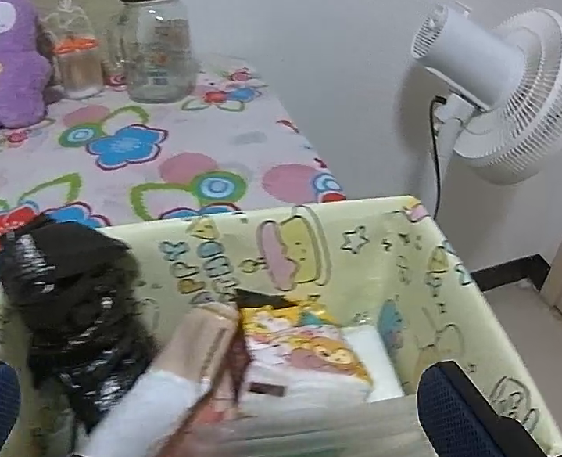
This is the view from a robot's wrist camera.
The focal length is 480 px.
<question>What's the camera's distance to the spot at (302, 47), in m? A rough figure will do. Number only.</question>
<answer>0.71</answer>
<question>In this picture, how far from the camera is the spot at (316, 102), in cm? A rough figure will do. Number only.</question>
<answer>77</answer>
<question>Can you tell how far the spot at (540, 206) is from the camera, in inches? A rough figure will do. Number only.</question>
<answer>43</answer>
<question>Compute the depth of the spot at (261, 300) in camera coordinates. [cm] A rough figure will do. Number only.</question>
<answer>23</answer>
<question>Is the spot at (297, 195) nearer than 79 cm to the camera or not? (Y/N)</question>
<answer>Y</answer>
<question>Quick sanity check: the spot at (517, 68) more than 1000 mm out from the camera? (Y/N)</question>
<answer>N</answer>
